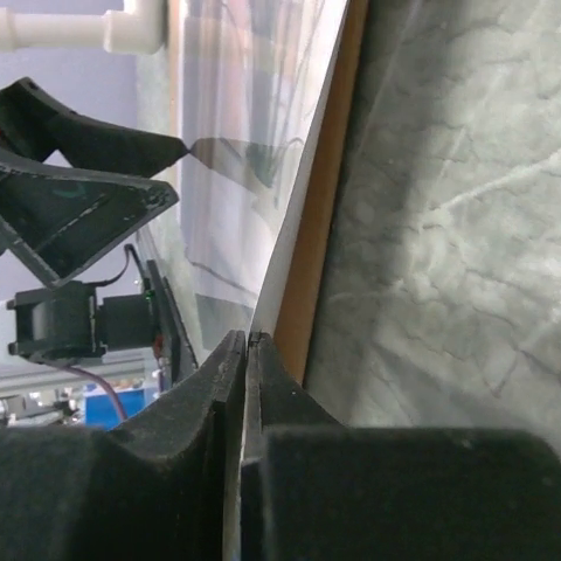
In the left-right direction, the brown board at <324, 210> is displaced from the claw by 23 mm right.
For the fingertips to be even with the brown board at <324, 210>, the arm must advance 37 mm.
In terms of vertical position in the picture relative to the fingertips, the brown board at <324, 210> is further up.
